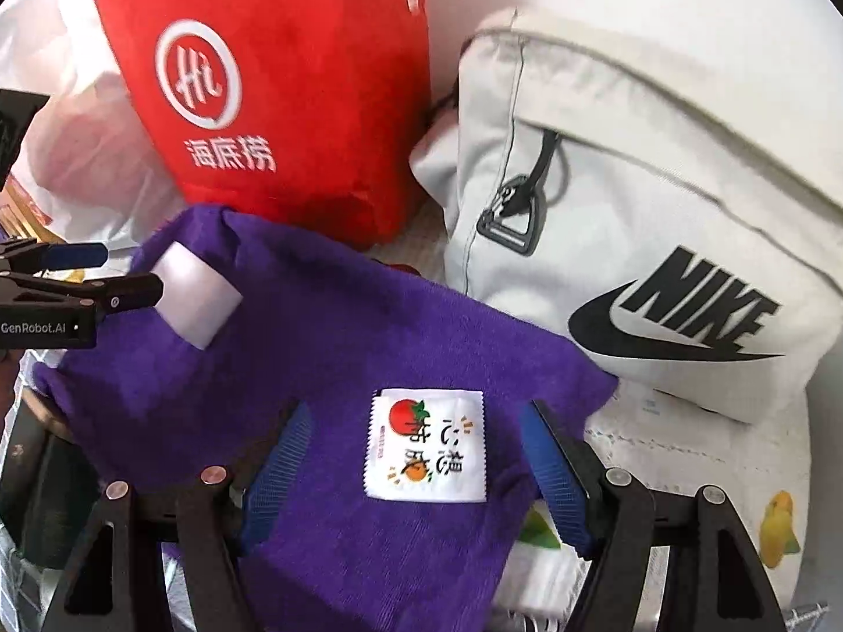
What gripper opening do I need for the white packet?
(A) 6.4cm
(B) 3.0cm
A
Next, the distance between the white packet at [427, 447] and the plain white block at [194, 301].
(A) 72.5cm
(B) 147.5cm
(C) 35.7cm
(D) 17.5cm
D
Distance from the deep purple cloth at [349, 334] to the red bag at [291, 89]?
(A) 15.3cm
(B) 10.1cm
A
